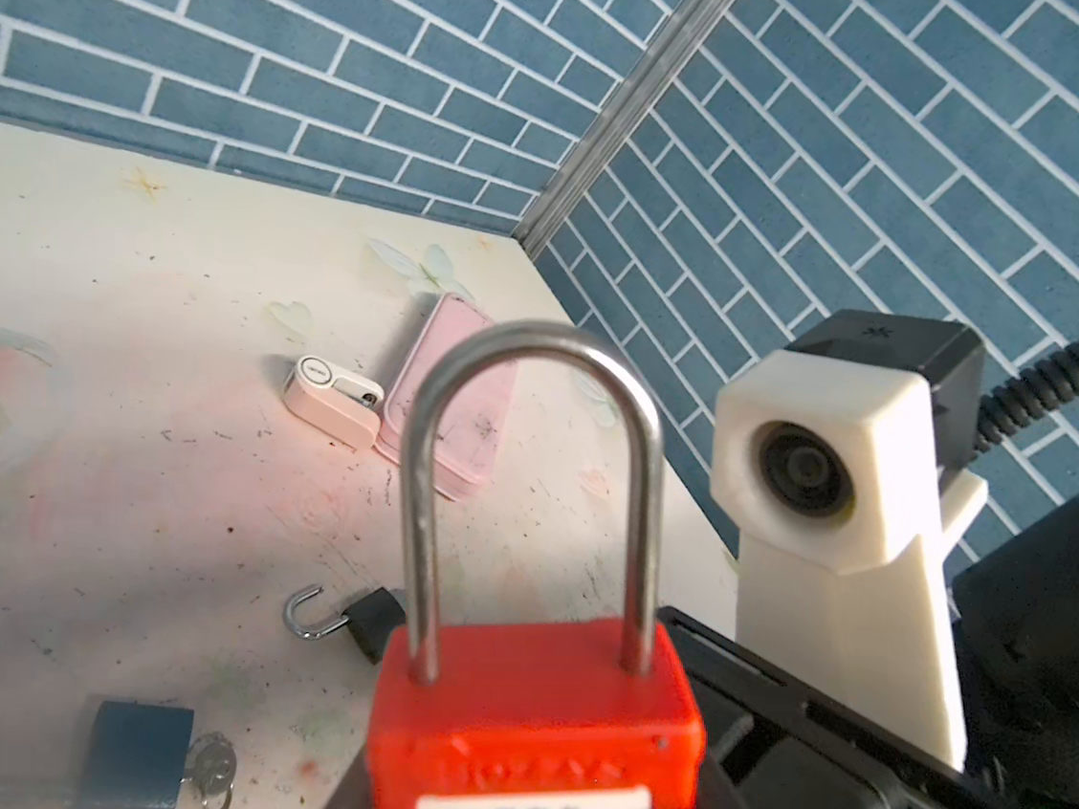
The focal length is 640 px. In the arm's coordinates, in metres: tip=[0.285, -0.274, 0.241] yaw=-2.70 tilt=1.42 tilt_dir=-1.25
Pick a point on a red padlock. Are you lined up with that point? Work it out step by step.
Red padlock: at (535, 746)
Going straight down, the gripper lands at: (520, 769)
Offset right in the image ≈ -0.013 m (as if seen from straight overhead; perspective puts the point's pixel right of the landing spot)
Offset up in the image ≈ -0.009 m (as if seen from straight overhead; perspective puts the point's pixel above the landing spot)
Image right, in the arm's axes = (cos(yaw), sin(yaw)) = (cos(-2.70), sin(-2.70)) = (-0.904, -0.427)
Image up, in the arm's axes = (-sin(yaw), cos(yaw)) = (0.427, -0.904)
Move = offset right × image right + offset up × image up = -0.013 × (-0.904, -0.427) + (-0.009) × (0.427, -0.904) = (0.008, 0.014) m
Target = tip + move = (0.285, -0.274) + (0.008, 0.014) = (0.293, -0.260) m
Distance to move = √(0.008² + 0.014²) = 0.016 m
Lined up (within 0.02 m)? 0.016 < 0.02, so yes
